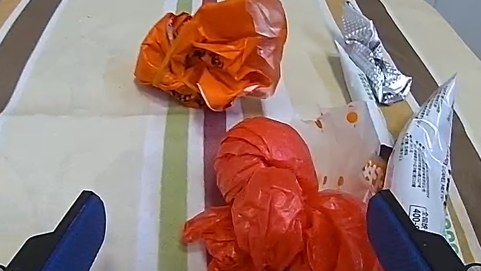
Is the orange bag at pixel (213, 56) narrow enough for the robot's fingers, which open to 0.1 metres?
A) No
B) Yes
B)
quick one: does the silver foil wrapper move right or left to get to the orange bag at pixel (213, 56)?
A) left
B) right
A)
